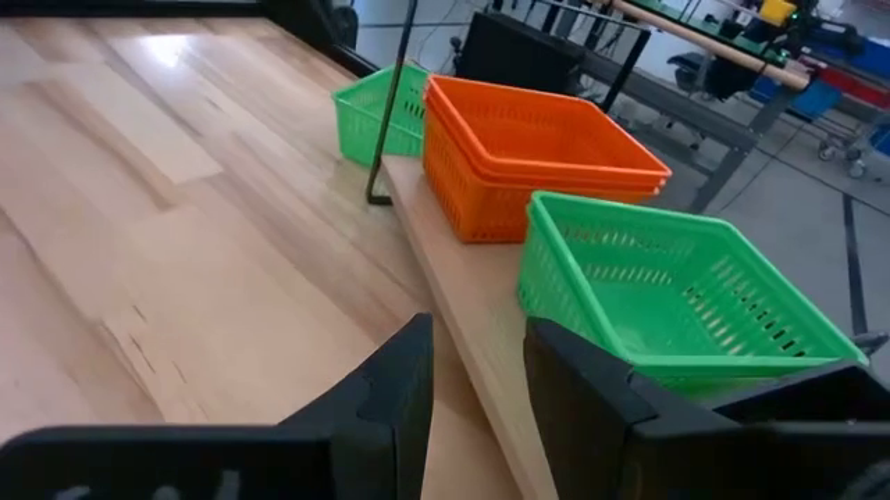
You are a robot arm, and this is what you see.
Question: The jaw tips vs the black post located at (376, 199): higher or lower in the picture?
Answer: lower

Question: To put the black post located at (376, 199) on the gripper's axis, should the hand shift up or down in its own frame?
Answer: down

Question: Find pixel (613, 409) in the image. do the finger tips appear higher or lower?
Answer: higher

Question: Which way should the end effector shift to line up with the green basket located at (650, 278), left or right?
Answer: right

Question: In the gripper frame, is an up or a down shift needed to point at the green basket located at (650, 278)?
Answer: down

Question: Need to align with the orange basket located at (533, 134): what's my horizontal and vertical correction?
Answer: right by 6.4 centimeters, up by 1.6 centimeters

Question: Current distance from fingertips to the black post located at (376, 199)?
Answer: ~29.3 centimeters

